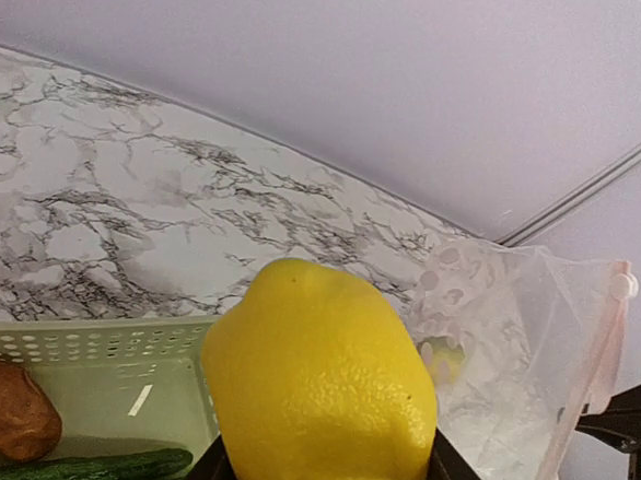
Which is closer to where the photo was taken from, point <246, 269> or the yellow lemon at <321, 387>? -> yellow lemon at <321, 387>
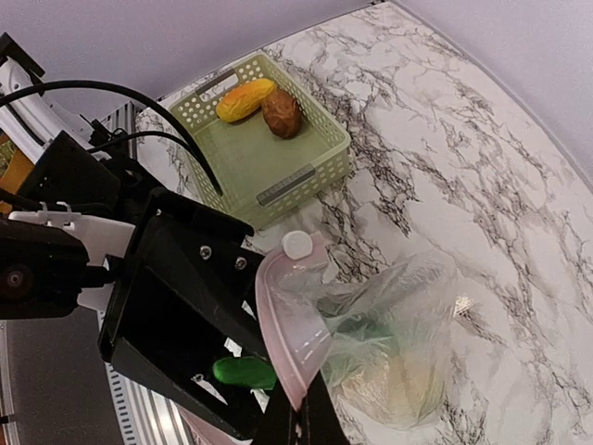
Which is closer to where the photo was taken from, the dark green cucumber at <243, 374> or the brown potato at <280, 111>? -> dark green cucumber
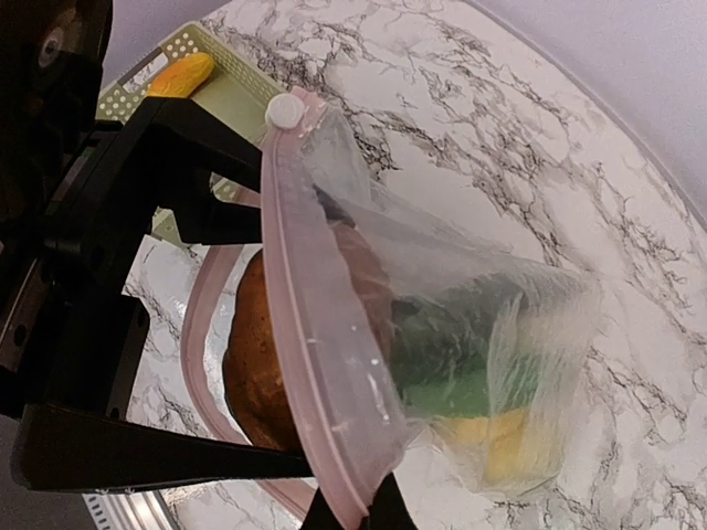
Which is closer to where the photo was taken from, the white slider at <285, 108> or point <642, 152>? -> white slider at <285, 108>
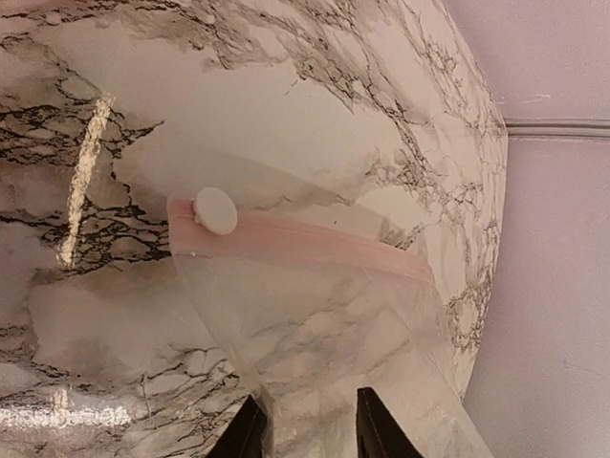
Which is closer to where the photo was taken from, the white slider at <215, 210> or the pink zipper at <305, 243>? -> white slider
